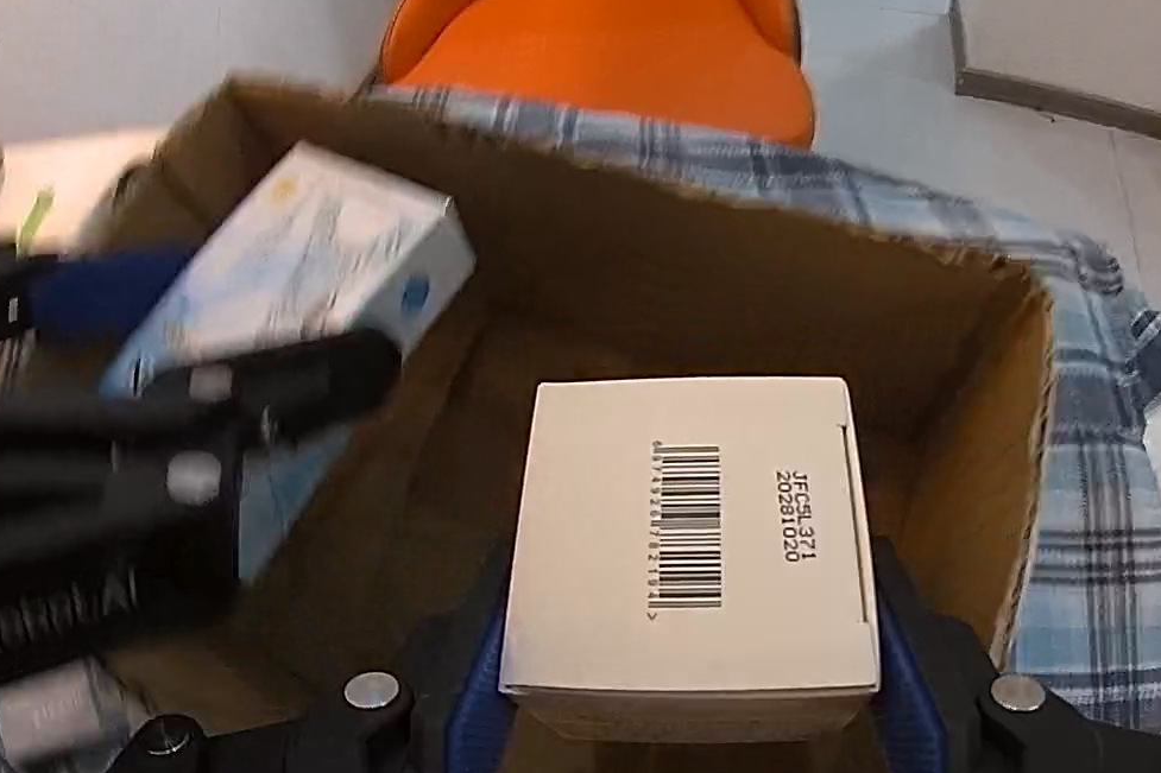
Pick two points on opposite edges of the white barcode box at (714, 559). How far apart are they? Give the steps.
True size: about 4.8 cm
Opposite edges: (513, 559), (870, 559)
Size in pixels = 870 - 513 = 357 px
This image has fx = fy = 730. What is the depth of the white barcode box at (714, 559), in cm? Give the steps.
Distance from the camera = focal length * true size / size in pixels = 730 * 4.8 / 357 = 9.8 cm
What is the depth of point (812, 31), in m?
1.475
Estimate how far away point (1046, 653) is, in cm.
17.3
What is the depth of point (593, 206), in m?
0.154
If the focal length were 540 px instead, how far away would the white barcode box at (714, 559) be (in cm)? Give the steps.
Distance from the camera = focal length * true size / size in pixels = 540 * 4.8 / 357 = 7.3 cm
